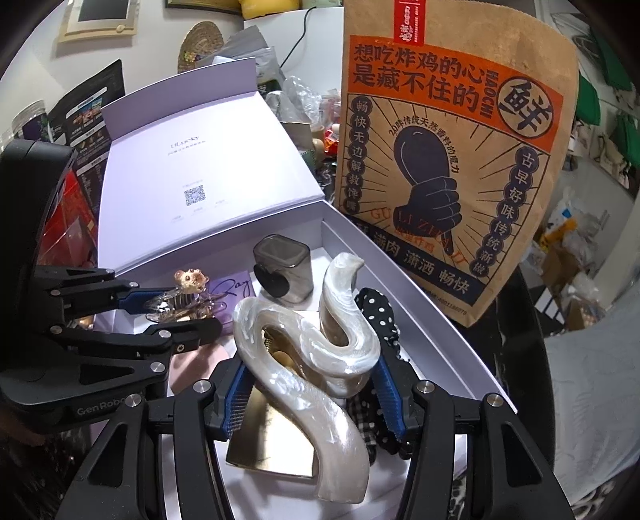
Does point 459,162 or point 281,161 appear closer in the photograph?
point 459,162

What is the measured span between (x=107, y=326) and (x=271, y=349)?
0.156 meters

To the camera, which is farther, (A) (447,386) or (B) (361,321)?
(A) (447,386)

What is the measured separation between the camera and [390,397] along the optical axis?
0.077 metres

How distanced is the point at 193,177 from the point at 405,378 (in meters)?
0.234

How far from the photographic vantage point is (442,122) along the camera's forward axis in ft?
0.369

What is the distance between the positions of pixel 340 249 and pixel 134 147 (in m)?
0.276

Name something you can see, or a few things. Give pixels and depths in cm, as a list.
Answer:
- gold box [276, 436]: 10.0 cm
- brown paper bag [448, 160]: 12.4 cm
- polka-dot scrunchie [376, 316]: 13.8 cm
- lavender box [420, 304]: 14.2 cm

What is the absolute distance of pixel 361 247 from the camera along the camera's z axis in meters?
0.185

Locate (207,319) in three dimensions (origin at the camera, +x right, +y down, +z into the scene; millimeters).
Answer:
(-68, 29, 144)

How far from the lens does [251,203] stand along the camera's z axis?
201mm

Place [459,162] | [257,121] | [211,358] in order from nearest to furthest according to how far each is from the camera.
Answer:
[459,162] → [211,358] → [257,121]

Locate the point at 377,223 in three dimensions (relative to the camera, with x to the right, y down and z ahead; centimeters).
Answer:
(5.0, -4.0, 19.1)

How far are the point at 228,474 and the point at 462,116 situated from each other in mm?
259

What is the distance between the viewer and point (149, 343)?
0.096m

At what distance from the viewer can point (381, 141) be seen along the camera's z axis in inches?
5.88

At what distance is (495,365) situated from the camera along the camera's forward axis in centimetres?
15.3

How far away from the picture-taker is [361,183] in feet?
0.591
